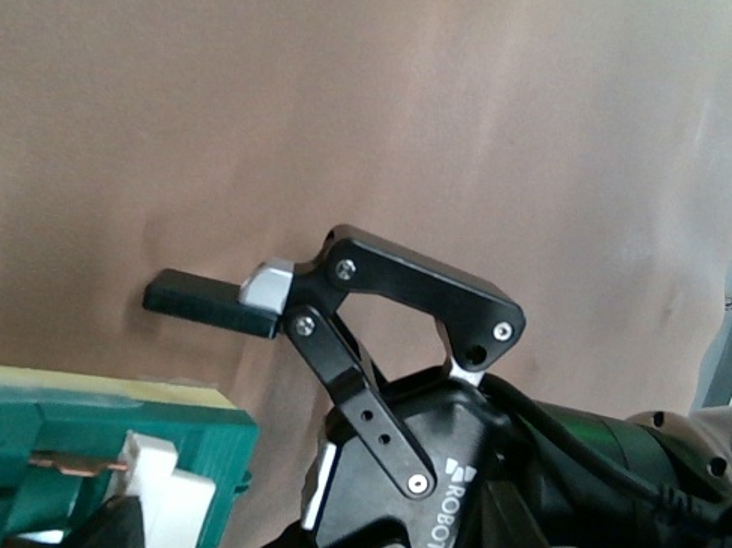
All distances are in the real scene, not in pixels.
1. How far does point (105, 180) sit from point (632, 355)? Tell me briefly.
approx 426 mm
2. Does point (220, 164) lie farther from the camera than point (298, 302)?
yes
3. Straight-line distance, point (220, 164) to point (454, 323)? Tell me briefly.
Roughly 88 mm.
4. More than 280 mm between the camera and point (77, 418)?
no
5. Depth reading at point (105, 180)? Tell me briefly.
Around 160 mm.
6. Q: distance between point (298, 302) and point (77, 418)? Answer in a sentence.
My estimate is 62 mm.
